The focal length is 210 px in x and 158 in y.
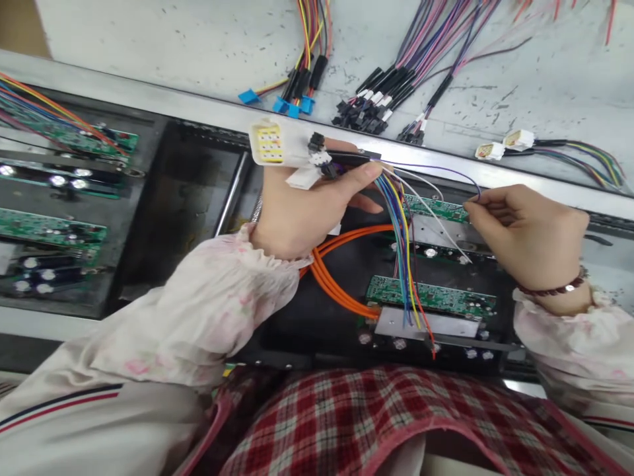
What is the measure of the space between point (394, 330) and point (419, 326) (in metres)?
0.028

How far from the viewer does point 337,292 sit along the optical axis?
0.757ft

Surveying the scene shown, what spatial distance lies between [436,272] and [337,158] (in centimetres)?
19.8

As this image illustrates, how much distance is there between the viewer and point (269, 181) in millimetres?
148

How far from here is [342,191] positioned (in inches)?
5.56

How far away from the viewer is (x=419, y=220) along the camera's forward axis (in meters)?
0.198

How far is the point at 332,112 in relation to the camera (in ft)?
0.872

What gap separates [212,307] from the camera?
158mm

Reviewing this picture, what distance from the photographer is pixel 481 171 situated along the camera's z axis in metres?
0.209

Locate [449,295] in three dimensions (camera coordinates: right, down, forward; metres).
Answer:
(0.162, 0.095, 0.223)

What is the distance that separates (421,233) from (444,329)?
143 millimetres

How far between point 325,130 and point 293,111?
5.7 cm

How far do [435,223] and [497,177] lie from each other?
12.3 cm

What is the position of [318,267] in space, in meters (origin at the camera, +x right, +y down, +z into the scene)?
(0.004, 0.042, 0.233)

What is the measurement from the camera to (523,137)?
195mm

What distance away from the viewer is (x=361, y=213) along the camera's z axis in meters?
0.239

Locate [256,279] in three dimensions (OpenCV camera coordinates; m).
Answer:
(-0.037, 0.037, 0.155)

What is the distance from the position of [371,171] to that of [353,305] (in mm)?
184
